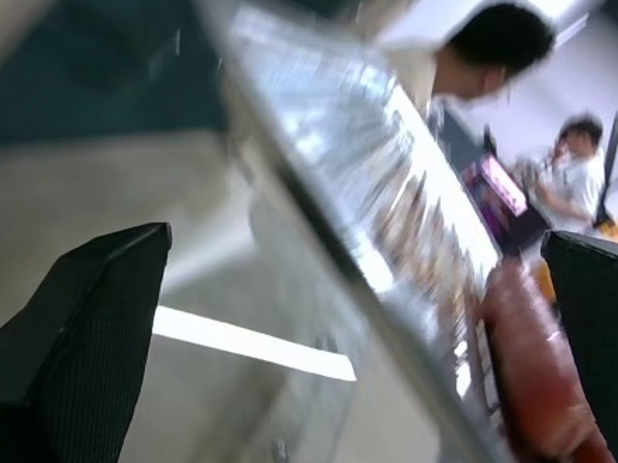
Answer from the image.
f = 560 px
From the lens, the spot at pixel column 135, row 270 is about 8 centimeters away.
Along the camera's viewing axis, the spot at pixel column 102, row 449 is 7 centimeters out.
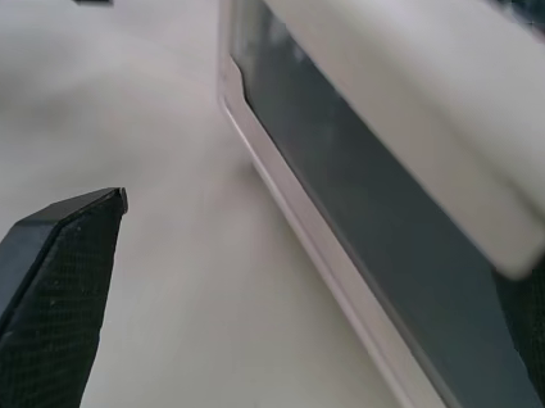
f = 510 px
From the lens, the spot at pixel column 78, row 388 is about 8 centimeters away.
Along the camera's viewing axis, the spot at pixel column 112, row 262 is 9 centimeters out.
